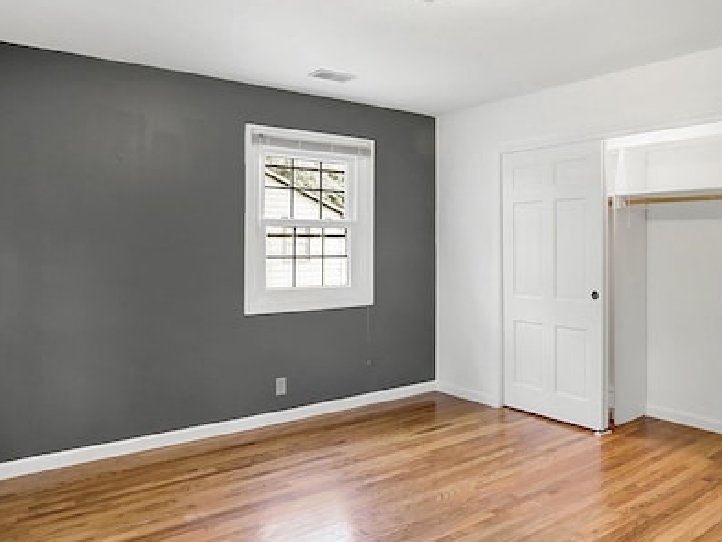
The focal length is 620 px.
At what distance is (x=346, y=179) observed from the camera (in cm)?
531

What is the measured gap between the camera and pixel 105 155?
13.9ft

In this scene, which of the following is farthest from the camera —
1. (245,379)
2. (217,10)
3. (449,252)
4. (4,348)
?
(449,252)

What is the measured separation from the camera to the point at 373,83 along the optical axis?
15.2 feet

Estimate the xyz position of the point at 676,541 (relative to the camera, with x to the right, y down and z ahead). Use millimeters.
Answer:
(1465, 1252, 2767)

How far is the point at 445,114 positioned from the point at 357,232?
139 cm

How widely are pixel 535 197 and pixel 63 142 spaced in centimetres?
329

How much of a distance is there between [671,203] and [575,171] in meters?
0.79

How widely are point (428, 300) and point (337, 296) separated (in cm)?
98

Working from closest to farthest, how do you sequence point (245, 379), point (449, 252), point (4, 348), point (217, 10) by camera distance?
point (217, 10) < point (4, 348) < point (245, 379) < point (449, 252)

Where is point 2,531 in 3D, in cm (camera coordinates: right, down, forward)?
(-168, 124, 325)

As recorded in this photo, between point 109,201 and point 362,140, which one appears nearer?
point 109,201

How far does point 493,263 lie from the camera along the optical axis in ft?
17.0

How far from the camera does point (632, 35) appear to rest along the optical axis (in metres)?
3.35

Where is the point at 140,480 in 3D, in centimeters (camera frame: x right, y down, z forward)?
(-126, 121, 385)

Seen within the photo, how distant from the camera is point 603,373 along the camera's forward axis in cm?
436

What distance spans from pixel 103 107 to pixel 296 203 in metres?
1.49

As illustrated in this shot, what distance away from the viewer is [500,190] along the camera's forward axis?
5.09 metres

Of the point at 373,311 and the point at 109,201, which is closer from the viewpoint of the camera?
the point at 109,201

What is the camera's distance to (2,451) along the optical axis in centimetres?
397

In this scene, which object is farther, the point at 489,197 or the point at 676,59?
the point at 489,197

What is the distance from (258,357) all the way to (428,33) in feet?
8.75

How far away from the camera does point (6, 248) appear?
156 inches
